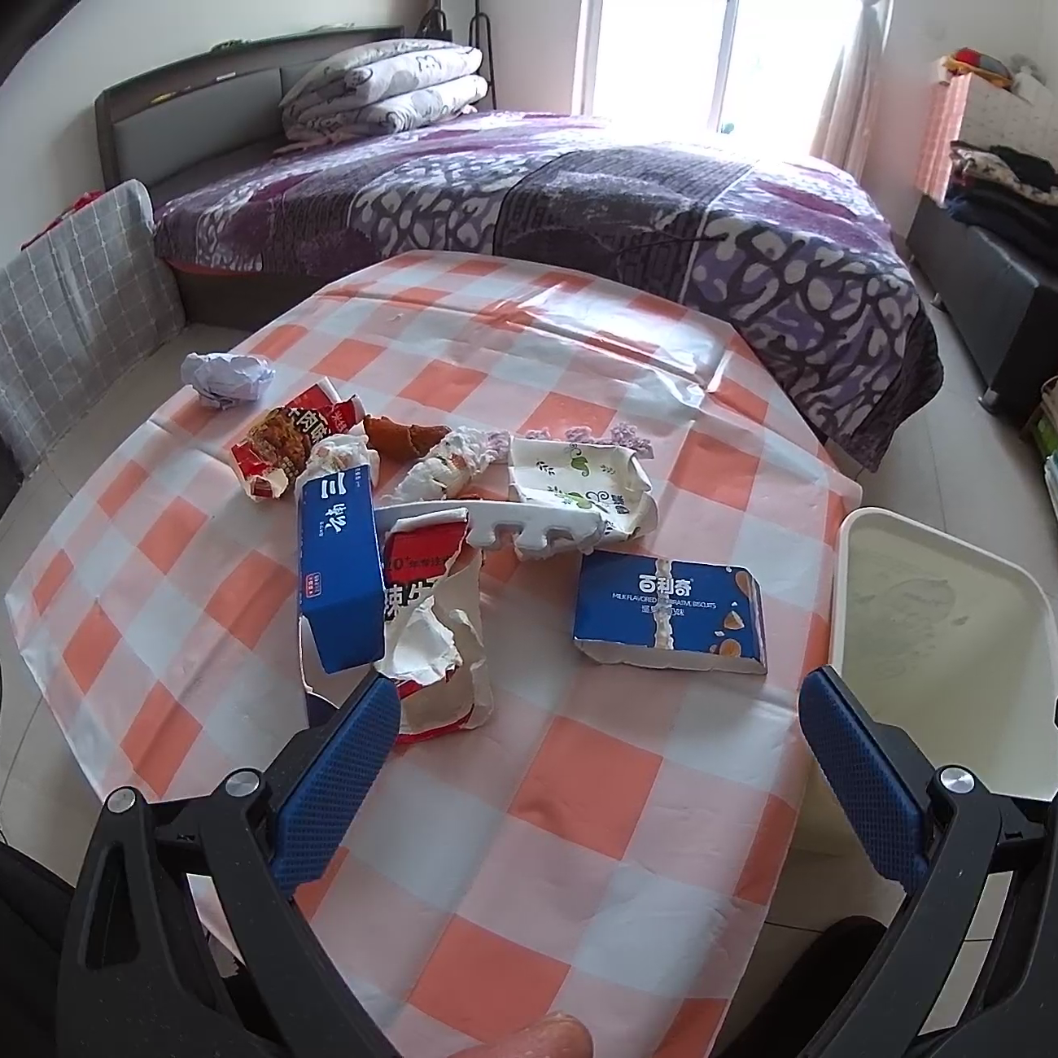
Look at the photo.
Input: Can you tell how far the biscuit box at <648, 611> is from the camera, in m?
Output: It's about 0.249 metres away.
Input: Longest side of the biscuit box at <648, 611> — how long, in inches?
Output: I make the biscuit box at <648, 611> about 3.8 inches.
